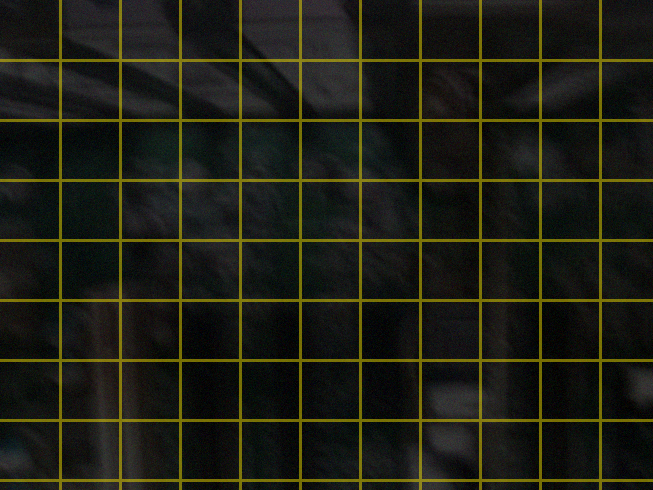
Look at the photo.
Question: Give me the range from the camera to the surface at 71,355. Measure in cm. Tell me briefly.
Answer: Around 21.2 centimetres.

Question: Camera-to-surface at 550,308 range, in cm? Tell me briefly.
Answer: 20.4 centimetres from the camera.

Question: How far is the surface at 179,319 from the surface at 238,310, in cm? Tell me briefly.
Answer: About 1.4 centimetres.

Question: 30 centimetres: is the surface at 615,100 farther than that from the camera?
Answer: No

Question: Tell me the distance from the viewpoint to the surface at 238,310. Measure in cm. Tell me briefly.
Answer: Somewhere near 21.4 centimetres.

